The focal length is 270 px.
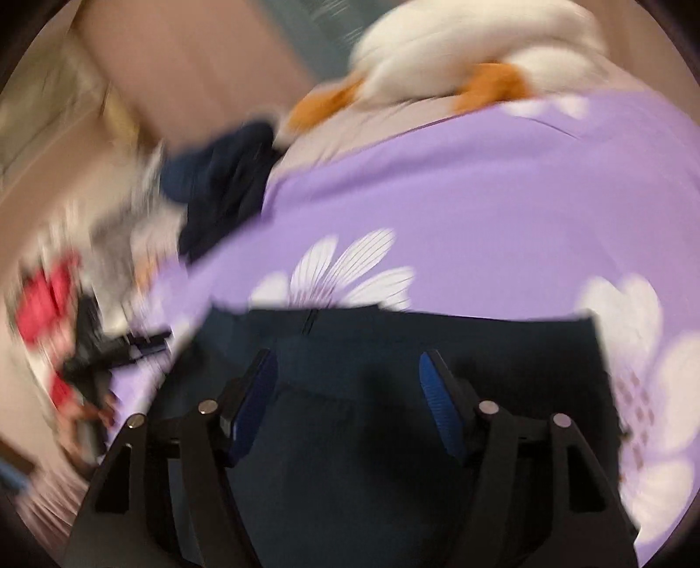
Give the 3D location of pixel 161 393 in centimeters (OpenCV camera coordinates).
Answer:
(-29.6, 16.9, 31.7)

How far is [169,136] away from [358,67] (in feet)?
4.276

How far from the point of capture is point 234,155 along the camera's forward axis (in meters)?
0.433

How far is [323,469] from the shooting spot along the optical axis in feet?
0.526

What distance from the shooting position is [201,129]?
41.47 inches

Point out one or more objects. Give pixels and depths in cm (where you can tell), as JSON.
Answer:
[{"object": "clutter", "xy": [45, 304]}, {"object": "dark shirt", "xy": [394, 350], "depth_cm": 20.3}]

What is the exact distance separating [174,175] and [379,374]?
600 millimetres

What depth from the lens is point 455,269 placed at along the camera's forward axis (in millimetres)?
238

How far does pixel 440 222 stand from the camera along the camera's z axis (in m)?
0.280

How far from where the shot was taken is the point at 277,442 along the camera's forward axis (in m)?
0.193

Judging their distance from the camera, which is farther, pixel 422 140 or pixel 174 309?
pixel 174 309

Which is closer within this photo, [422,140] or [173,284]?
[422,140]

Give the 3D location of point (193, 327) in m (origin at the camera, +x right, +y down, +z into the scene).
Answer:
(-0.286, 0.075, 0.424)

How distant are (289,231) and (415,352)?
31.2 centimetres

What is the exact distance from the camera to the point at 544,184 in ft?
0.744

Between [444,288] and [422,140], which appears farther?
[422,140]

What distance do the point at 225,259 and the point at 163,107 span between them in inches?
48.17

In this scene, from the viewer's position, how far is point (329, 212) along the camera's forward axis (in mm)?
394
